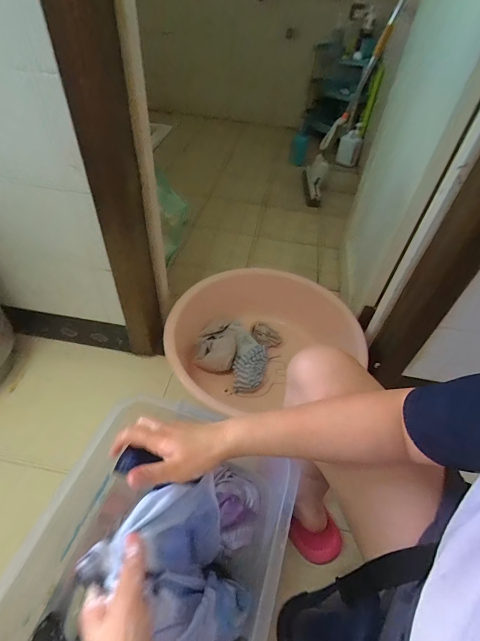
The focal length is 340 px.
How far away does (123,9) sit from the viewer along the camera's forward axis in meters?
0.547

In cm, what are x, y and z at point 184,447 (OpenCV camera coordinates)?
(-6.2, 14.1, 38.3)

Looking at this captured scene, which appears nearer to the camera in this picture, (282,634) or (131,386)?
(282,634)

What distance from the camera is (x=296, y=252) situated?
155.6 cm

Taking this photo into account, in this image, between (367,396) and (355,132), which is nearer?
(367,396)

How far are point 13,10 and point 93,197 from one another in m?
0.276

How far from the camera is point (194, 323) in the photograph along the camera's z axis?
1.167 m

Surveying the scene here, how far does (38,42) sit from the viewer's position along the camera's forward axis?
0.494 metres

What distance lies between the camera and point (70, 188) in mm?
670

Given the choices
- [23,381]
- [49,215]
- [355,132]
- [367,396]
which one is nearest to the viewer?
[367,396]

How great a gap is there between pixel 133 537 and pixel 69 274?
0.688 metres

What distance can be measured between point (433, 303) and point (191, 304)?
706mm

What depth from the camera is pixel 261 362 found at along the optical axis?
994mm

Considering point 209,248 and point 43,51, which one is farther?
point 209,248

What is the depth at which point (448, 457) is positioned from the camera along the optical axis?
340mm

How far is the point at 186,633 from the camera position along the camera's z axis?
34.5cm

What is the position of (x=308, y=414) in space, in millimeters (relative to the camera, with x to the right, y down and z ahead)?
(79, 108, 397)

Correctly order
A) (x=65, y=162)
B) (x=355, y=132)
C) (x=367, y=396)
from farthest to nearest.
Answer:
(x=355, y=132) > (x=65, y=162) > (x=367, y=396)

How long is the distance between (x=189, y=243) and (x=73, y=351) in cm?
63.5

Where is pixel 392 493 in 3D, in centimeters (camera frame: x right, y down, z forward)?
(19.5, 22.2, 44.0)

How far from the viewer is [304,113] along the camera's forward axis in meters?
2.397

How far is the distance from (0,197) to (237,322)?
72.2cm

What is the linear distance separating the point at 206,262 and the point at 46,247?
768 mm
